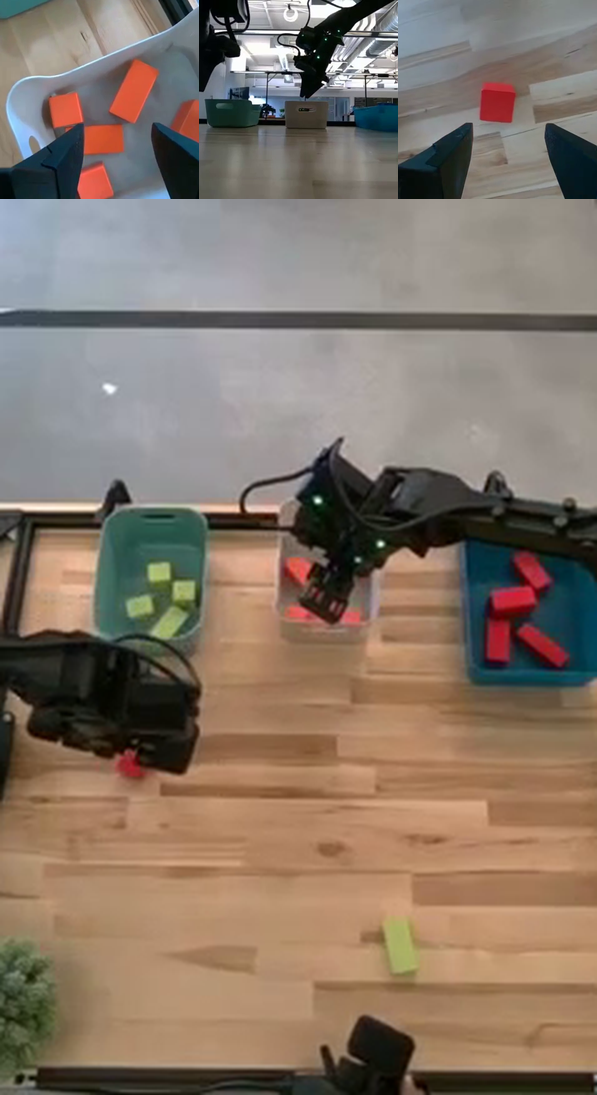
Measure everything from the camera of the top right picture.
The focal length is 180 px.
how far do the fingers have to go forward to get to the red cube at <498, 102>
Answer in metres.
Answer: About 0.050 m.
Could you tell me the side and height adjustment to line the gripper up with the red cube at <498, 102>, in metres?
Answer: Left by 0.008 m, up by 0.001 m.
